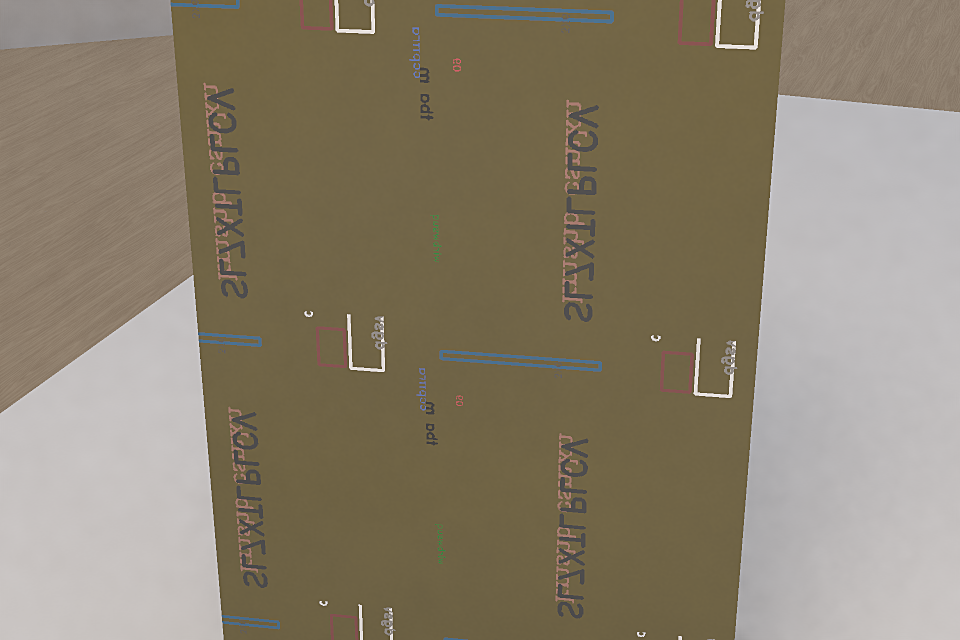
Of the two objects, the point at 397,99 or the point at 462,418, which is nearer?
the point at 397,99

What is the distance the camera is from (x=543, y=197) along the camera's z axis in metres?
0.25

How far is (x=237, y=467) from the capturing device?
0.928 ft

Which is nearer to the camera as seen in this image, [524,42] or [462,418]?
[524,42]

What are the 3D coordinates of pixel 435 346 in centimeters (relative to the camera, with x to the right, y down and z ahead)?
(-0.8, 0.4, 26.6)

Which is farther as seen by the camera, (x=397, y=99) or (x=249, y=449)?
(x=249, y=449)

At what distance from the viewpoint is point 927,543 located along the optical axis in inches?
15.23

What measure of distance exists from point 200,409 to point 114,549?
2.93 inches

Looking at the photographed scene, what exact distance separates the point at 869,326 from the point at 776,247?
0.07 metres

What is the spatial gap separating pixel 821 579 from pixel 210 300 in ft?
0.58

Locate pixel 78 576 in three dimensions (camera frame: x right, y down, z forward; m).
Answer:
(-0.096, 0.061, 0.374)

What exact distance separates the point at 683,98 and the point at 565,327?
4.4cm

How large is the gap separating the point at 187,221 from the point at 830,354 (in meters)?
1.88

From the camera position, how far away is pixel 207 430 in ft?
0.92

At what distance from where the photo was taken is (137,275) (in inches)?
82.44

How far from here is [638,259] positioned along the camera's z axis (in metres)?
0.25

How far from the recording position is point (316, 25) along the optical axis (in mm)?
246

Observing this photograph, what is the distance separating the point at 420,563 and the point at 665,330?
0.214ft

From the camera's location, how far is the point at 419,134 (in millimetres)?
251

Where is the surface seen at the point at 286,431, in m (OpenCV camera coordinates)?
(-0.034, 0.020, 0.278)

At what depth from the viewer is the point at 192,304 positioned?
52.0cm
